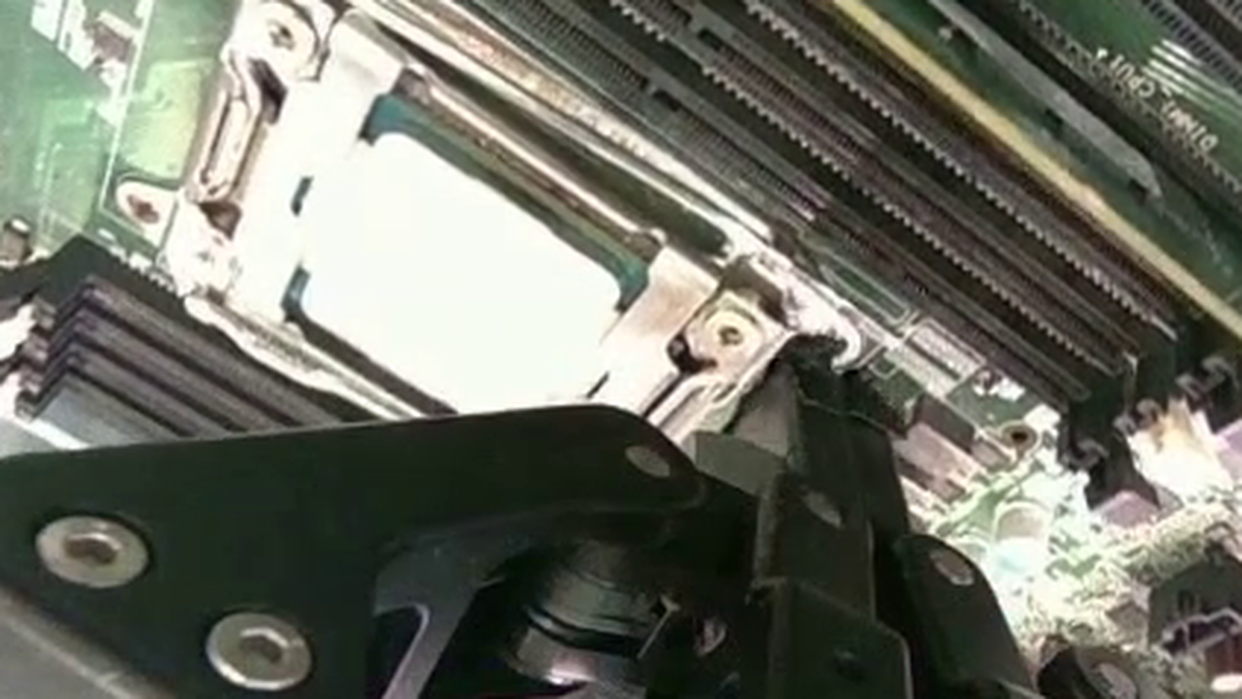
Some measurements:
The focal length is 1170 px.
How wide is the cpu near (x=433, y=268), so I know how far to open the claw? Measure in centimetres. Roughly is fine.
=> 4
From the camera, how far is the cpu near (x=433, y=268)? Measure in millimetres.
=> 166
